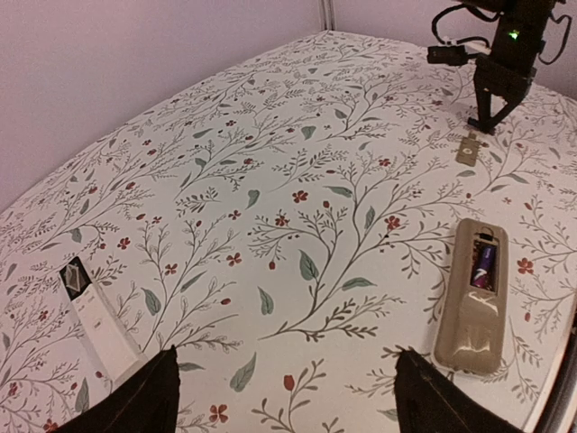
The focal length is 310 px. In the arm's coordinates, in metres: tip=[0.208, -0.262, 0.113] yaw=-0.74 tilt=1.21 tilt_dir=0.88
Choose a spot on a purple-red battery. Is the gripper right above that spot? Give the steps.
Purple-red battery: at (485, 261)
Spot straight below the gripper: (309, 408)
Offset right in the image ~ 0.142 m
Offset up in the image ~ 0.086 m
Image right, in the arm's axes = (cos(yaw), sin(yaw)) = (cos(-0.74), sin(-0.74)) = (0.738, -0.674)
Image up, in the arm's axes = (-sin(yaw), cos(yaw)) = (0.674, 0.738)
Move = offset right * image right + offset up * image up = 0.142 * (0.738, -0.674) + 0.086 * (0.674, 0.738) = (0.163, -0.032) m
Target = tip + move = (0.208, -0.262) + (0.163, -0.032) = (0.371, -0.294) m
Length of the move = sqrt(0.163**2 + (-0.032)**2) = 0.166 m
Lined up (within 0.02 m)? 0.166 >= 0.02, so no
